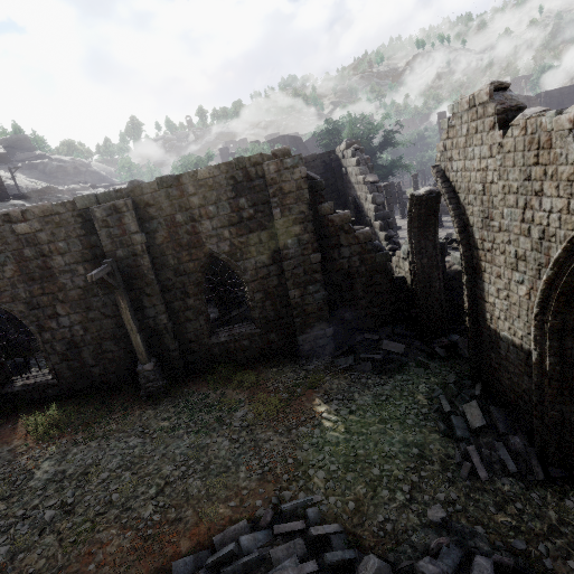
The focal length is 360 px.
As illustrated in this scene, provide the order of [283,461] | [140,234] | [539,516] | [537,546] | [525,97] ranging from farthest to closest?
1. [525,97]
2. [140,234]
3. [283,461]
4. [539,516]
5. [537,546]

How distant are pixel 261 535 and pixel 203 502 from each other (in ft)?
5.71

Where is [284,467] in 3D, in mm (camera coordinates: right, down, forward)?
(-43, 4258, 8564)

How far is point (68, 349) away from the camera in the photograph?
12932mm

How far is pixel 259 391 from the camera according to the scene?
11702 millimetres

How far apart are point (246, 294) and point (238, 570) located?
8244mm

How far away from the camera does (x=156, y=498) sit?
8.27 m

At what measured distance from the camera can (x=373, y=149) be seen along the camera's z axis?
40958 mm

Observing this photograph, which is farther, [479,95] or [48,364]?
[48,364]

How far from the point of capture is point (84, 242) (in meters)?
11.9

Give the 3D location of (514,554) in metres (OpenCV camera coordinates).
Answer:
(3.99, 4.69, 6.25)

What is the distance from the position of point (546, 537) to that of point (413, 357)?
6004 mm

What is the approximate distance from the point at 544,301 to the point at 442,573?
16.0 ft

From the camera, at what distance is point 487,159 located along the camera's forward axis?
7.16 metres

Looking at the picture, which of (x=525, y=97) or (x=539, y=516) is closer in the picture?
(x=539, y=516)

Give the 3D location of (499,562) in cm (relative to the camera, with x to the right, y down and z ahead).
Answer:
(354, 457, 592)

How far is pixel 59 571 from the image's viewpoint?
23.1 feet

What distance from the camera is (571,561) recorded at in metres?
6.00

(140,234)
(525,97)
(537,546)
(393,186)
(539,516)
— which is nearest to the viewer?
(537,546)

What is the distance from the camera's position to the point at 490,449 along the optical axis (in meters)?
7.93

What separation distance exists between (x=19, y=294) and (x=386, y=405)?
1230 centimetres

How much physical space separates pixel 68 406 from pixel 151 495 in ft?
20.3

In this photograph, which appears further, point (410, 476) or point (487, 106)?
point (410, 476)
